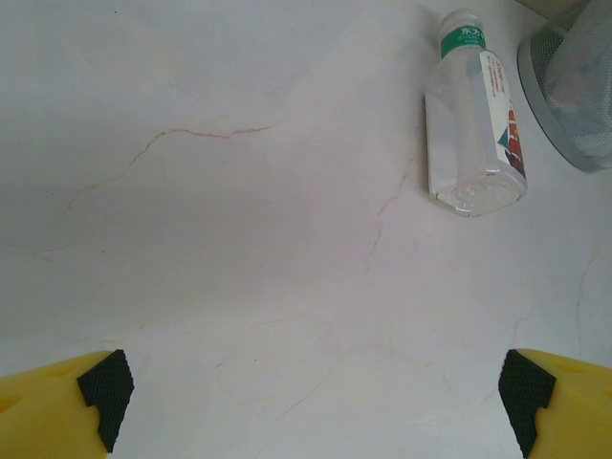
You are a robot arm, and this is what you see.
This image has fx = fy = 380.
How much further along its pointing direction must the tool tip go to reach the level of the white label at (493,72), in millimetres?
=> 257mm.
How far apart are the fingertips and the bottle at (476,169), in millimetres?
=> 222mm from the fingertips.
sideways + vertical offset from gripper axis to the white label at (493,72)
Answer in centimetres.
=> It's 14.7cm right and 5.6cm up in the gripper's frame.
